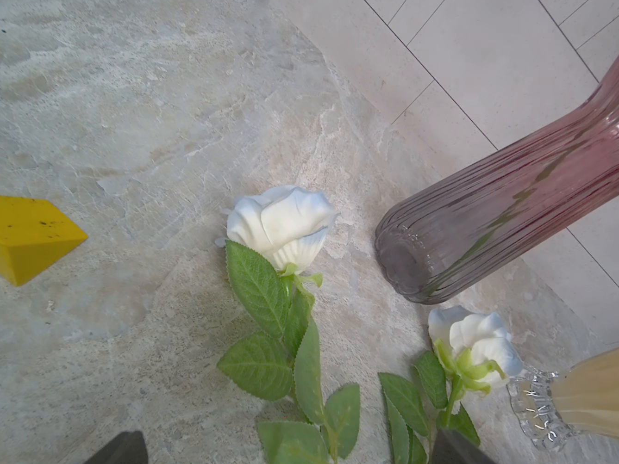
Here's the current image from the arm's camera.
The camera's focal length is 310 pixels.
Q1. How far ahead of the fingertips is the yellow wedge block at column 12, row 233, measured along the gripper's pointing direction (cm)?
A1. About 5.6 cm, forward only.

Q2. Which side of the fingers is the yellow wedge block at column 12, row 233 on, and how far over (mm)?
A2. Approximately 114 mm to the left.

